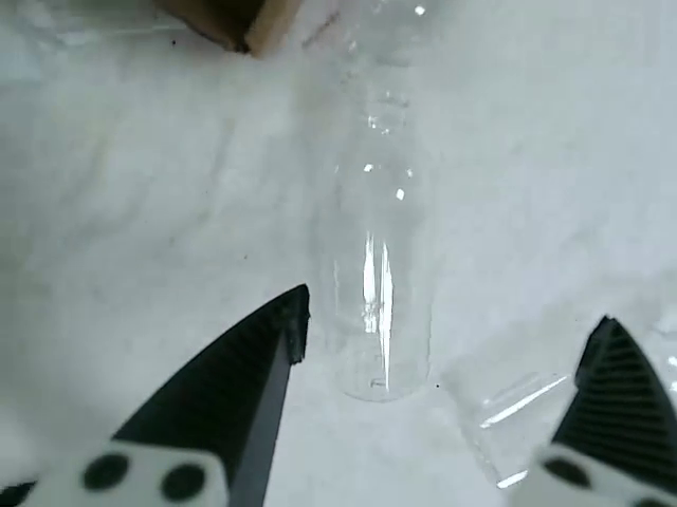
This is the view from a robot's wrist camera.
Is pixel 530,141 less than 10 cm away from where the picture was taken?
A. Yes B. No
B
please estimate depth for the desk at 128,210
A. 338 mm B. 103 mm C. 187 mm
C
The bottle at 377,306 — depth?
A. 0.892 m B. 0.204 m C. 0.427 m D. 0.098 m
B
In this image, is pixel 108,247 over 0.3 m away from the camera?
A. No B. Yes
A
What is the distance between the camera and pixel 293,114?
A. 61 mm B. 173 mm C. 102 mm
B
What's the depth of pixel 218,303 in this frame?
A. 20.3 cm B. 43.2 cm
A
